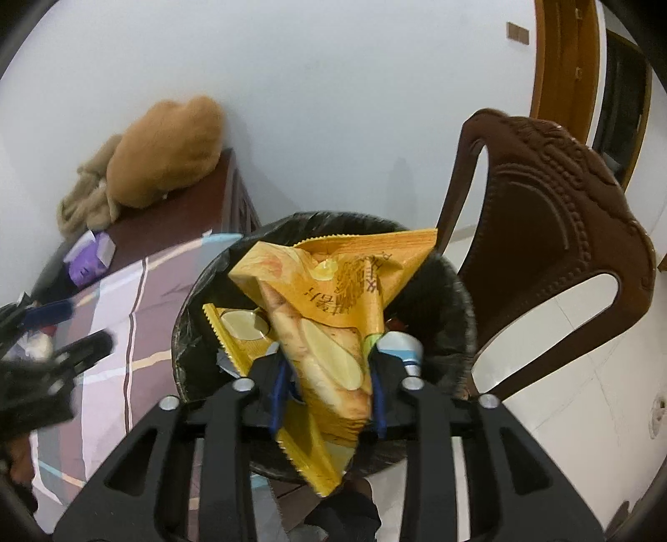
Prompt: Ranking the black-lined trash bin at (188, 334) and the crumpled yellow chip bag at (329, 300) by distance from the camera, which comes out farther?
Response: The black-lined trash bin.

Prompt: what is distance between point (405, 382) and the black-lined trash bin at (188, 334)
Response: 18.8 cm.

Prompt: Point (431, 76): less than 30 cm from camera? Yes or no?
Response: No.

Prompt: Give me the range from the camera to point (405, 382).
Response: 7.6 cm.

